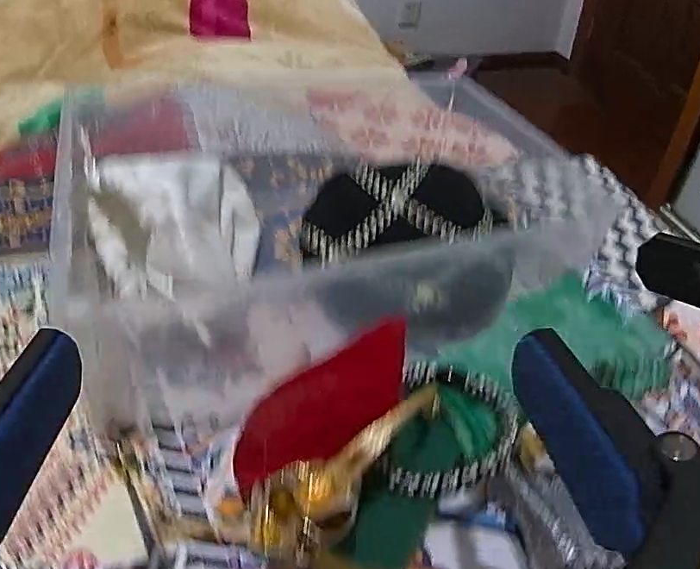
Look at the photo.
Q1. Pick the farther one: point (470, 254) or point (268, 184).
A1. point (268, 184)

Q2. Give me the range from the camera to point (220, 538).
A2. 17.4cm

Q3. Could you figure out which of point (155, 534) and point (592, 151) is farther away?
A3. point (592, 151)

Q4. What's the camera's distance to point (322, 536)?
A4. 13.2cm

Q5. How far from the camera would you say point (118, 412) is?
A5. 19.2cm

